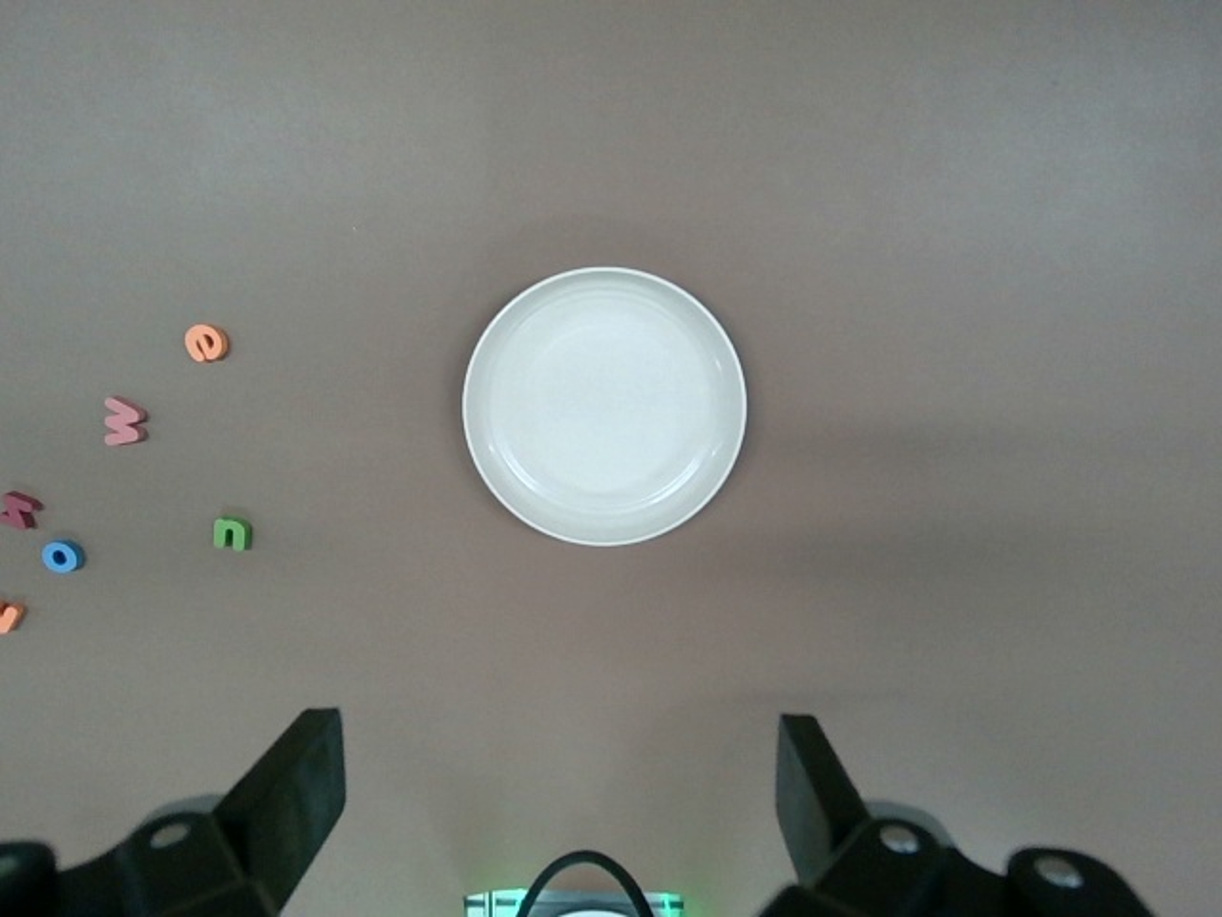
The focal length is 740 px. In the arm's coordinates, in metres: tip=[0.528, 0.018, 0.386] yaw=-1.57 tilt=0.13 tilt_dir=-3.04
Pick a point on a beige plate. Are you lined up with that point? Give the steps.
Beige plate: pixel (606, 405)
Where the gripper would land: (588, 415)
Error right in the picture ~ 0.013 m
Error up in the picture ~ 0.007 m
Picture right, in the arm's axes = (cos(yaw), sin(yaw)) = (cos(-1.57), sin(-1.57)) = (0.001, -1.000)
Picture up, in the arm's axes = (-sin(yaw), cos(yaw)) = (1.000, 0.001)
Move = error right * picture right + error up * picture up = 0.013 * (0.001, -1.000) + 0.007 * (1.000, 0.001) = (0.007, -0.013) m
New position = tip + move = (0.528, 0.018) + (0.007, -0.013) = (0.535, 0.005) m
Length of the move = sqrt(0.007**2 + (-0.013)**2) = 0.015 m
Lined up (within 0.02 m)? 0.015 < 0.02, so yes
